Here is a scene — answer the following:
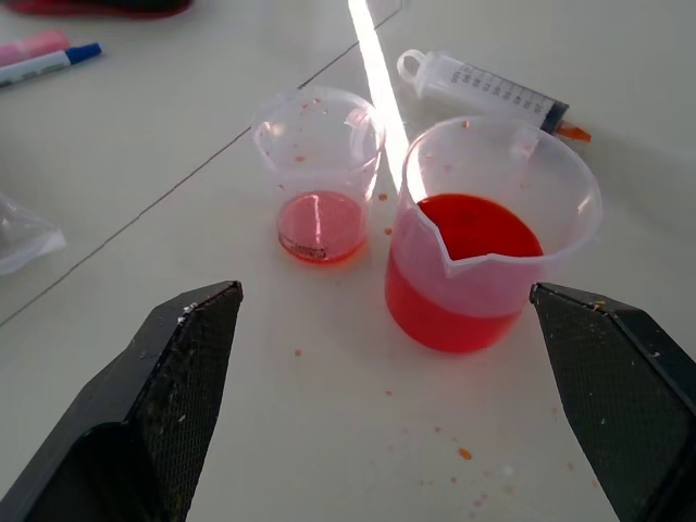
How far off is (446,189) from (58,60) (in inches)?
15.80

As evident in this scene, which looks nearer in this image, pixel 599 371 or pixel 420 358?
pixel 599 371

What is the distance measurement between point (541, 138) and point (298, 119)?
0.14 m

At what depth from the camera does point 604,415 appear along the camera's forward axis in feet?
0.25

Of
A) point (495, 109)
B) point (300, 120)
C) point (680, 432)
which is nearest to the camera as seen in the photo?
point (680, 432)

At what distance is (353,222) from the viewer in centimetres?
28.3

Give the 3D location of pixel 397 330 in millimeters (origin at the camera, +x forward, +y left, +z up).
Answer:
(281, -32, -44)

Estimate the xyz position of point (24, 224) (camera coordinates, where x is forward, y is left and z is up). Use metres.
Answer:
(0.300, 0.228, 0.027)

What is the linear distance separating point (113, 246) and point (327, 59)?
30.1 cm

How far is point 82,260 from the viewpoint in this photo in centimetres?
30.1

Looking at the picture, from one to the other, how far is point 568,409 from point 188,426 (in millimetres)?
73

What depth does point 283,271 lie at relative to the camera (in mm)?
304

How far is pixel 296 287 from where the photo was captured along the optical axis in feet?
0.97

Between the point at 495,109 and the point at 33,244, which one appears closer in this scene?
the point at 33,244

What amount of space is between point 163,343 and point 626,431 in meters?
0.07

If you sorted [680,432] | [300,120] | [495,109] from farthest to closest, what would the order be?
1. [495,109]
2. [300,120]
3. [680,432]

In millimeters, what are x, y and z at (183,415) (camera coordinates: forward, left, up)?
(68, 26, -24)

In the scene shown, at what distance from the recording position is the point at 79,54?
16.68 inches

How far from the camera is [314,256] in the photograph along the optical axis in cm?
29.0

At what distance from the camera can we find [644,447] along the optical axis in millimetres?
65

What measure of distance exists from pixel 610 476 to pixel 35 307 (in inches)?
13.02

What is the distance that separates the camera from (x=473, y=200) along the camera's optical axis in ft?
0.86

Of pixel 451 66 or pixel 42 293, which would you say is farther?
pixel 451 66
